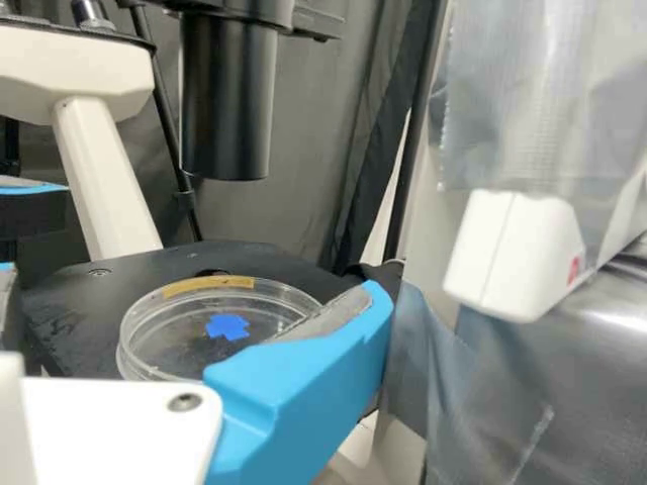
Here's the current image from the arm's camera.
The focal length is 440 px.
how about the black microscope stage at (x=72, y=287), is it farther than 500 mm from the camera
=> no
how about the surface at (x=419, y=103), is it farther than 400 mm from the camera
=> yes
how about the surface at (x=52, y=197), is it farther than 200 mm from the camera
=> yes
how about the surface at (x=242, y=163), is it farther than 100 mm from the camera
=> yes
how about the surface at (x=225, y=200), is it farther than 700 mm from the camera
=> yes
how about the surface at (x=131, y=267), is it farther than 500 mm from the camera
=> no
